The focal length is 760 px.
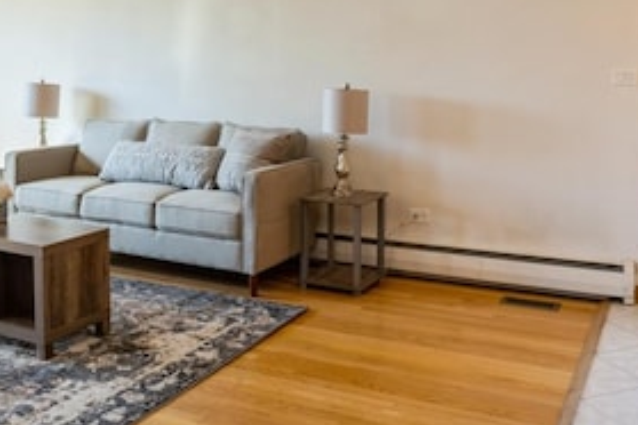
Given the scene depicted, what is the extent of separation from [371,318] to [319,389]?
35.7 inches

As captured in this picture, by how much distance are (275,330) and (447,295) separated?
3.68 feet

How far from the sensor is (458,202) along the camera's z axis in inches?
179

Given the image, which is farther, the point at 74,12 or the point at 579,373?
the point at 74,12

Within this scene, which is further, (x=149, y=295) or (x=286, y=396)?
(x=149, y=295)

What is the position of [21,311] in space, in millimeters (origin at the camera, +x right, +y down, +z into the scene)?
(-1368, 445, 3546)

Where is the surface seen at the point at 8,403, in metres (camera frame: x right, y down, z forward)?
(-1.15, 0.69, 2.89)

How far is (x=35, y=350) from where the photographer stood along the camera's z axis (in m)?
3.37

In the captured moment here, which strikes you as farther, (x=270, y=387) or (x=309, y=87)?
(x=309, y=87)

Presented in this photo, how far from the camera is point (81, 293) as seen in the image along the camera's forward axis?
345cm

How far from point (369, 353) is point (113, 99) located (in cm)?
308

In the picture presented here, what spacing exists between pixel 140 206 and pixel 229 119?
39.5 inches

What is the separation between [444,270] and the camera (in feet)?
15.2

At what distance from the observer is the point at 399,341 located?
143 inches

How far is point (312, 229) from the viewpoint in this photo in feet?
15.6

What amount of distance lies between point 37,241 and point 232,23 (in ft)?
7.72

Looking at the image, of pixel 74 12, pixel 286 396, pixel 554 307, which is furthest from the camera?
pixel 74 12

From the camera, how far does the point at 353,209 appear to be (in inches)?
180

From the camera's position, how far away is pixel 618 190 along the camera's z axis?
13.7ft

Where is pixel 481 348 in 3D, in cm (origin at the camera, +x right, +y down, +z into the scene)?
(74, 60, 357)

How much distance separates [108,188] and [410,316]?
2036mm

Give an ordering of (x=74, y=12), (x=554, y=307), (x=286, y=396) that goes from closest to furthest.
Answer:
(x=286, y=396), (x=554, y=307), (x=74, y=12)

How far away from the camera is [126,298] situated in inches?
164
